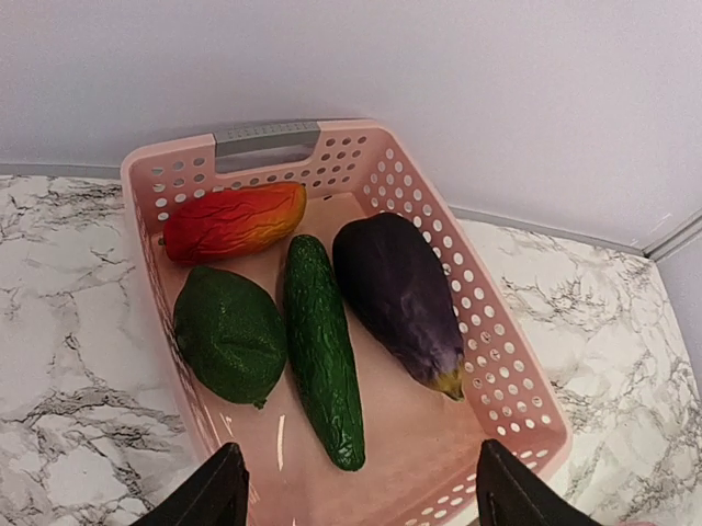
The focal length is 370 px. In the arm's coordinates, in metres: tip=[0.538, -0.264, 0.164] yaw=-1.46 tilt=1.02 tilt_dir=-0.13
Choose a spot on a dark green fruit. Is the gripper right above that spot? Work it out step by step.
Dark green fruit: at (227, 322)
Going straight down, the gripper lands at: (280, 465)
Error right in the picture ≈ -0.042 m
Error up in the picture ≈ 0.071 m
Picture right, in the arm's axes = (cos(yaw), sin(yaw)) = (cos(-1.46), sin(-1.46)) = (0.111, -0.994)
Picture up, in the arm's axes = (-sin(yaw), cos(yaw)) = (0.994, 0.111)
Move = error right × picture right + error up × picture up = -0.042 × (0.111, -0.994) + 0.071 × (0.994, 0.111) = (0.066, 0.050) m
New position = tip + move = (0.538, -0.264) + (0.066, 0.050) = (0.604, -0.214) m
Length of the move = √(0.066² + 0.050²) = 0.083 m
Lined up (within 0.02 m)? 0.083 ≥ 0.02, so no
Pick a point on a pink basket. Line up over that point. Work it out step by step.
Pink basket: at (415, 479)
Going straight down, the gripper lands at: (280, 465)
Error right in the picture ≈ 0.099 m
Error up in the picture ≈ -0.011 m
Picture right, in the arm's axes = (cos(yaw), sin(yaw)) = (cos(-1.46), sin(-1.46)) = (0.111, -0.994)
Picture up, in the arm's axes = (-sin(yaw), cos(yaw)) = (0.994, 0.111)
Move = error right × picture right + error up × picture up = 0.099 × (0.111, -0.994) + (-0.011) × (0.994, 0.111) = (0.000, -0.100) m
New position = tip + move = (0.538, -0.264) + (0.000, -0.100) = (0.538, -0.364) m
Length of the move = √(0.000² + (-0.100)²) = 0.100 m
Lined up already (within 0.02 m)? 0.100 ≥ 0.02, so no
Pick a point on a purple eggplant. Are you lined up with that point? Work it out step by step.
Purple eggplant: at (391, 279)
Going straight down, the gripper lands at: (280, 465)
Error right in the picture ≈ 0.055 m
Error up in the picture ≈ 0.117 m
Picture right, in the arm's axes = (cos(yaw), sin(yaw)) = (cos(-1.46), sin(-1.46)) = (0.111, -0.994)
Picture up, in the arm's axes = (-sin(yaw), cos(yaw)) = (0.994, 0.111)
Move = error right × picture right + error up × picture up = 0.055 × (0.111, -0.994) + 0.117 × (0.994, 0.111) = (0.122, -0.042) m
New position = tip + move = (0.538, -0.264) + (0.122, -0.042) = (0.660, -0.306) m
Length of the move = √(0.122² + (-0.042)²) = 0.129 m
Lined up (within 0.02 m)? 0.129 ≥ 0.02, so no
